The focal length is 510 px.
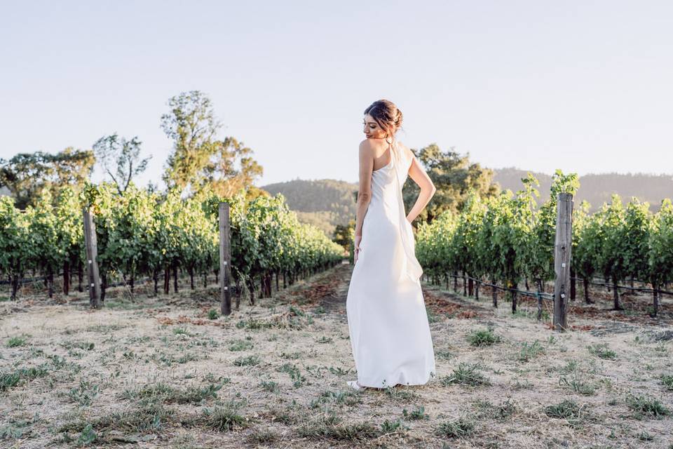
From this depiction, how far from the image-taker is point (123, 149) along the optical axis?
38750 millimetres

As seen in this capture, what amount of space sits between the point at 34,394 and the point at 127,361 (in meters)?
1.15

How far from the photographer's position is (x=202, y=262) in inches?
706

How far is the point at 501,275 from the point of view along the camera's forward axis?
12039mm

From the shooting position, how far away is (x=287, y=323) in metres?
6.93

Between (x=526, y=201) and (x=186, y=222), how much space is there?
10.9 metres

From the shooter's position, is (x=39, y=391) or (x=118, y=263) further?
(x=118, y=263)

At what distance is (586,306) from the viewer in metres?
12.2

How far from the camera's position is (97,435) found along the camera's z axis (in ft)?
8.95

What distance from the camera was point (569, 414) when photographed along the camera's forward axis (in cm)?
306

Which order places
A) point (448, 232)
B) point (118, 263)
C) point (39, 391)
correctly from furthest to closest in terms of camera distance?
1. point (448, 232)
2. point (118, 263)
3. point (39, 391)

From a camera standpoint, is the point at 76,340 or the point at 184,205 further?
the point at 184,205

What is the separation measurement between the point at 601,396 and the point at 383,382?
1496 mm

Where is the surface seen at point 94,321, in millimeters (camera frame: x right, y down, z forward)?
(-3616, 1449, 7551)

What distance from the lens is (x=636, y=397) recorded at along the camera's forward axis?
3.40 metres

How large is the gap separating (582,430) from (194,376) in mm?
2847

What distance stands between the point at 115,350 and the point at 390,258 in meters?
3.26

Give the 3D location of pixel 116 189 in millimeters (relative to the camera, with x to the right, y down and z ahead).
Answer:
(-5673, -914, 13055)

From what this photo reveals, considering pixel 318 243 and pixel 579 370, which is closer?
pixel 579 370

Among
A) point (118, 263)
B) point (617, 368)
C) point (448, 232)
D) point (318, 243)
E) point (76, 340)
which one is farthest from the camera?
point (318, 243)

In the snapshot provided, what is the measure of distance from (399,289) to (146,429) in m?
1.94

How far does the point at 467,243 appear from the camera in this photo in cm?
1467

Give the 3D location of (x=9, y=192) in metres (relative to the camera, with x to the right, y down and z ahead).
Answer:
(-25.68, -2.50, 39.72)
